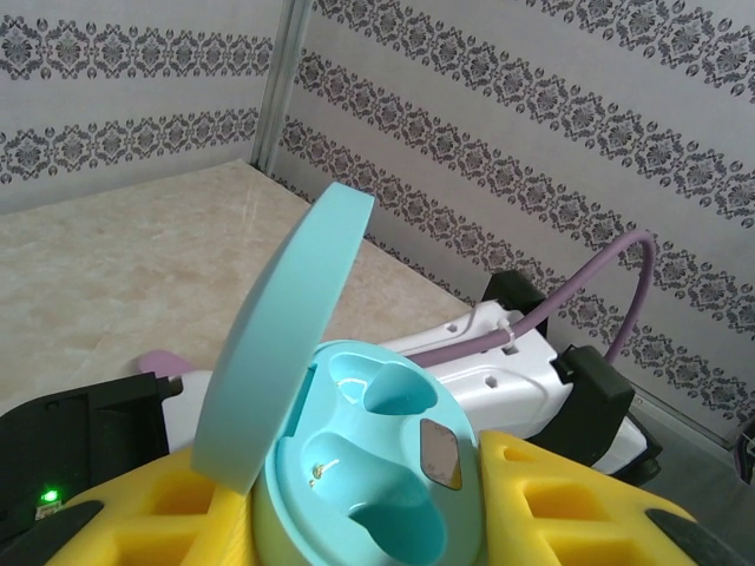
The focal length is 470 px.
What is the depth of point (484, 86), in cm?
74.3
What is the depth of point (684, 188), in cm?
65.8
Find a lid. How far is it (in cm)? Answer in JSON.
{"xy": [287, 309], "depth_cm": 6.2}
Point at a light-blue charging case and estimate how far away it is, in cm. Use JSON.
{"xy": [332, 418], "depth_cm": 8.2}
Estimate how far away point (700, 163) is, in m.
0.639
